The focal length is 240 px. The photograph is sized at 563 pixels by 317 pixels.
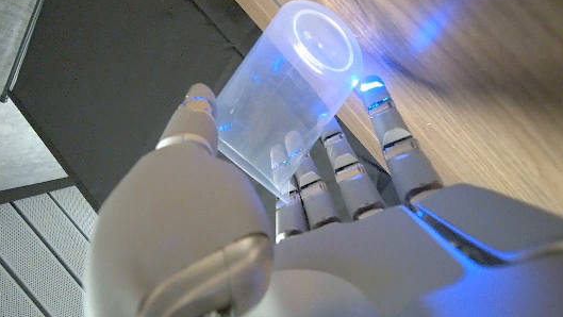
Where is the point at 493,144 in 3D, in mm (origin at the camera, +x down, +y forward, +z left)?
(-7, 130, -107)

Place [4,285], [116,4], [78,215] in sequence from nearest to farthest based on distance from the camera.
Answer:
[116,4] → [4,285] → [78,215]

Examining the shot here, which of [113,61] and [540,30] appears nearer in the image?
[540,30]

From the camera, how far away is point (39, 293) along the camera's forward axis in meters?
0.856

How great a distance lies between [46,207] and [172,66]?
101.0 cm

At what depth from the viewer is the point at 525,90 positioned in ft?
0.296

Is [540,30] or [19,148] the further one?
[19,148]

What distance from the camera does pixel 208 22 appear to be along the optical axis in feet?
1.736

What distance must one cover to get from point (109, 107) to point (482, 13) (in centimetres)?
78.4

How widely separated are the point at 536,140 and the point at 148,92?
692 millimetres

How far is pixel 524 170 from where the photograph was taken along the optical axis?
0.127 metres

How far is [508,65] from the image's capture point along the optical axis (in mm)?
87

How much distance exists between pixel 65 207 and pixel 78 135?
0.646 m

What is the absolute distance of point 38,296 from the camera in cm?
84.9

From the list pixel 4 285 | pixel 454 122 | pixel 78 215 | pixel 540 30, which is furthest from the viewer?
pixel 78 215

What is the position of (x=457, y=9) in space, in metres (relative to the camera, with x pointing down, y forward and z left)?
(-0.046, 0.085, -0.058)

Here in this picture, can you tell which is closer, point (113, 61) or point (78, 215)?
point (113, 61)

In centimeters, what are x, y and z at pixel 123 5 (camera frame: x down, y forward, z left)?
(-34.2, 54.4, 38.4)

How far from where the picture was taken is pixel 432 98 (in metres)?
0.142

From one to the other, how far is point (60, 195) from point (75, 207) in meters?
0.086

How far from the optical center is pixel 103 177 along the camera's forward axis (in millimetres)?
694

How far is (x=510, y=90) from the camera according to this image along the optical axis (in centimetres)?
9.5

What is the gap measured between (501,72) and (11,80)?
3.570 ft
